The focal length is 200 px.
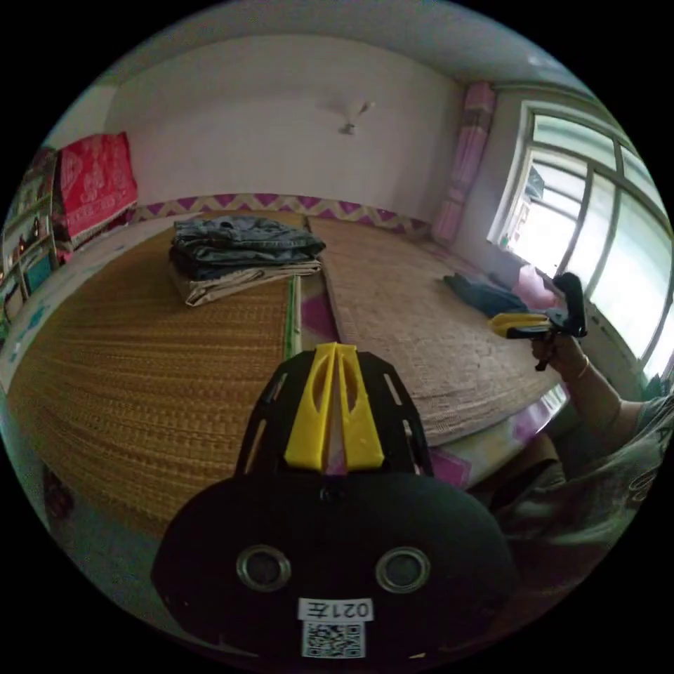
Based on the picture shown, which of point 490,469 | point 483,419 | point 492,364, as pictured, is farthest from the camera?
point 492,364

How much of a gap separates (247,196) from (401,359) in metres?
2.108

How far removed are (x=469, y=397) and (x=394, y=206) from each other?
224.6cm

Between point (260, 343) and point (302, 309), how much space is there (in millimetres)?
173

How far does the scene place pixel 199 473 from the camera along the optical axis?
0.163 metres

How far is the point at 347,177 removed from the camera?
1.593 m

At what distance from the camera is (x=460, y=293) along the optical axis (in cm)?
78.0

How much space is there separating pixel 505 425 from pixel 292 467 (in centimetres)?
46.6

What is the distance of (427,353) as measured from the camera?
431 mm

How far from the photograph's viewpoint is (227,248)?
38.2cm

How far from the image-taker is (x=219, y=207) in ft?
4.897

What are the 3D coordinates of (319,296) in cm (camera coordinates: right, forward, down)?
(-5.9, 53.6, -12.5)

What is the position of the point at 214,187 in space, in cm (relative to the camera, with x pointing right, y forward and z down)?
(-123.8, 134.7, -151.8)

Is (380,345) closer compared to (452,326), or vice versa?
(380,345)

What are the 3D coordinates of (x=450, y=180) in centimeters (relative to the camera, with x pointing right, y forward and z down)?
(125.0, 158.4, -183.6)

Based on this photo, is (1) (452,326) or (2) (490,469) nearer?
(2) (490,469)

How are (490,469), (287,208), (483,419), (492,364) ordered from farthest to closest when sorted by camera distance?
(287,208) → (492,364) → (483,419) → (490,469)

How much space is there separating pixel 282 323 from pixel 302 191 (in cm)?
190.8

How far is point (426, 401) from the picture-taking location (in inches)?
12.88

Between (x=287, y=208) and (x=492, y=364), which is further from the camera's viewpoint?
(x=287, y=208)

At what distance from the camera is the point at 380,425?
72 millimetres

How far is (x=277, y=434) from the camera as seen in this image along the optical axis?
0.068 m

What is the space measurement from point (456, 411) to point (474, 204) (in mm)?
2250
